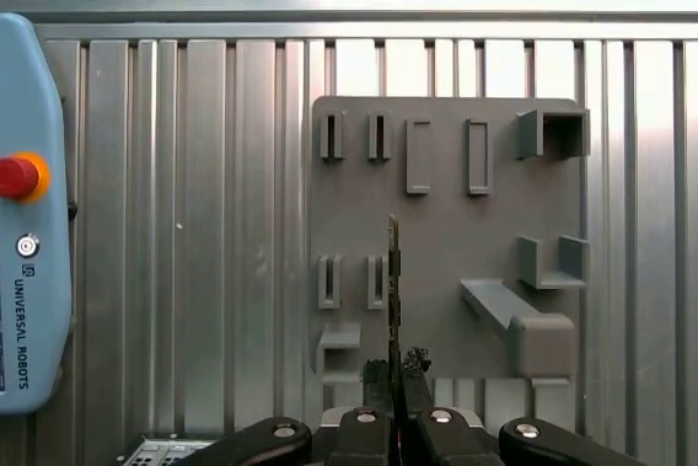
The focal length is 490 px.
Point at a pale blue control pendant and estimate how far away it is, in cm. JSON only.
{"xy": [7, 283], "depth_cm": 34.9}
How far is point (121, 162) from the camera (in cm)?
38.4
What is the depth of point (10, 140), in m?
0.348
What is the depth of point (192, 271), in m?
0.384
